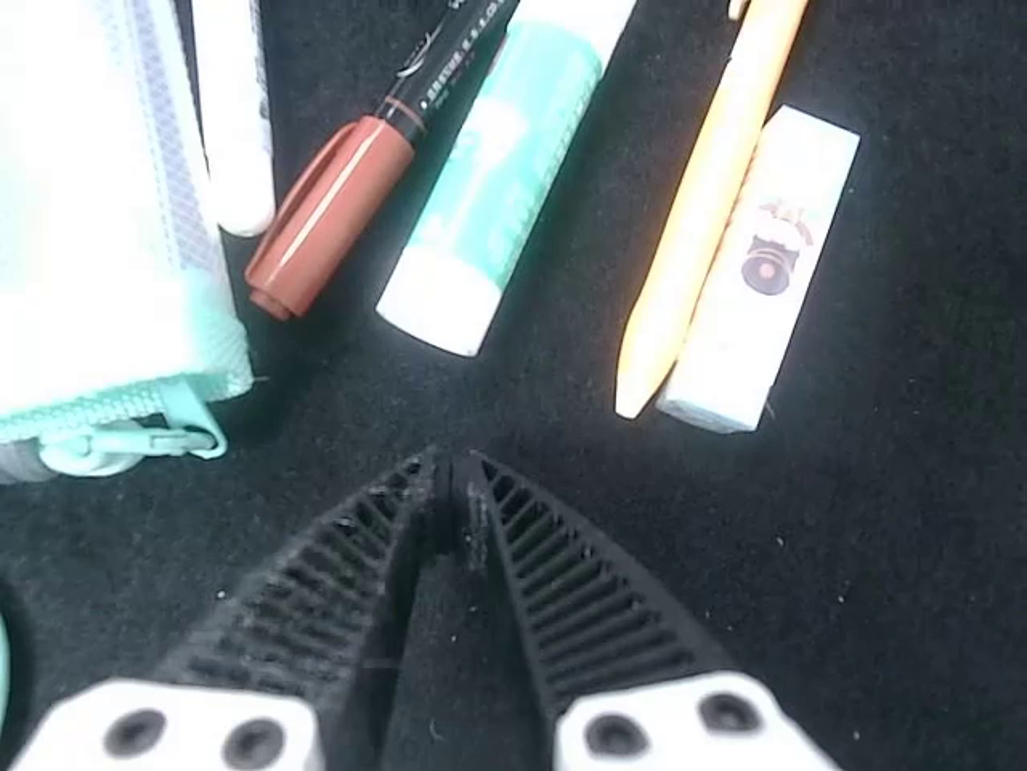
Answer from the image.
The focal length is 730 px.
Q1. Okay, and how long is the small white eraser at x=764, y=264?
A1. 62 millimetres

Q2. What depth does the camera see the small white eraser at x=764, y=264 at?
A2. 134 millimetres

Q3. The small white eraser at x=764, y=264 — how wide is it in reality?
A3. 17 millimetres

Q4. Judging from the image, how far is the white pen at x=227, y=24 from the small white eraser at x=764, y=264?
A4. 108 millimetres

